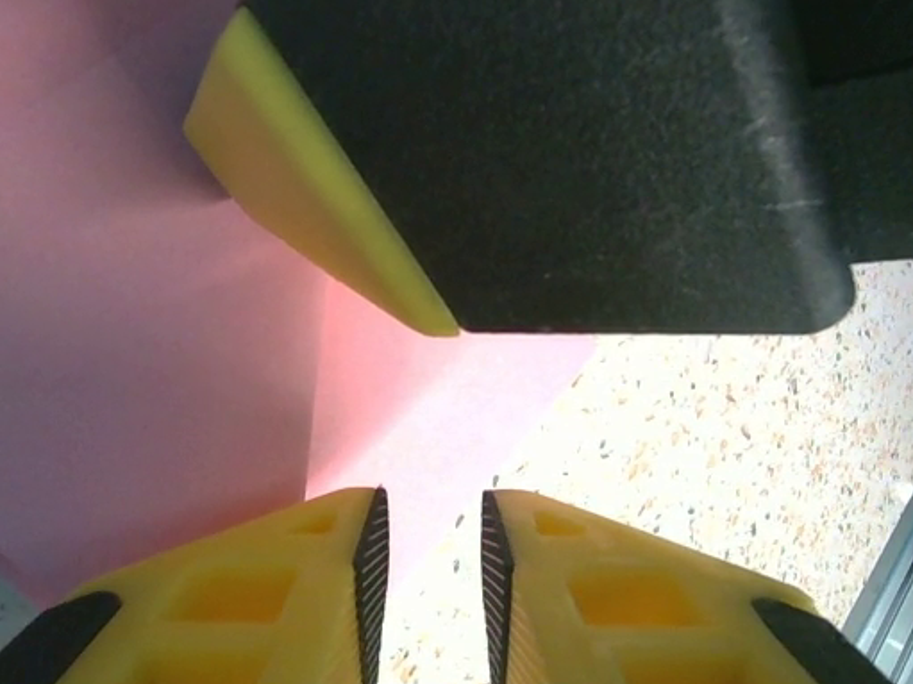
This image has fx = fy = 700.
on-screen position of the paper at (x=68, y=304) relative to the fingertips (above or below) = above
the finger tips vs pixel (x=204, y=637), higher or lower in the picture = higher
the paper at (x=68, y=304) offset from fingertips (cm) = 4.4 left, then 3.1 up, then 0.4 forward
